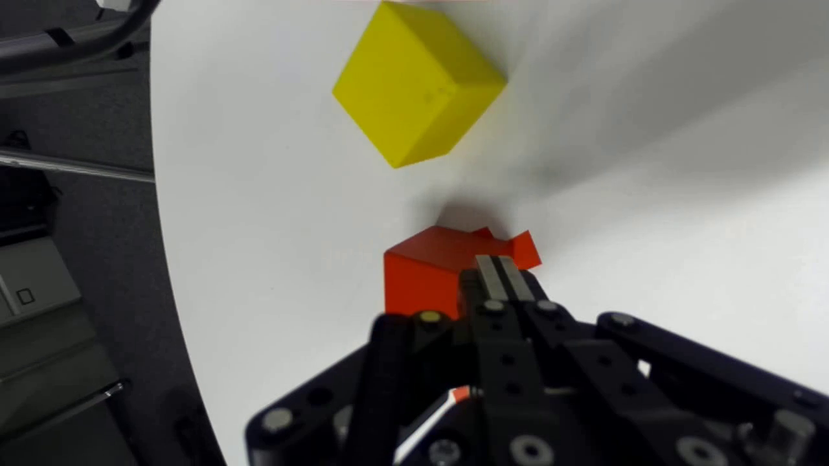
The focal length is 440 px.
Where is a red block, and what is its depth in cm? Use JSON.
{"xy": [424, 263], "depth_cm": 20.7}
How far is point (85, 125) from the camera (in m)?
2.194
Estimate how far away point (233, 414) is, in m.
0.488
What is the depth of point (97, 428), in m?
3.100
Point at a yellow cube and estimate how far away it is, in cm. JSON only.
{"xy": [418, 86], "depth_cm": 18.1}
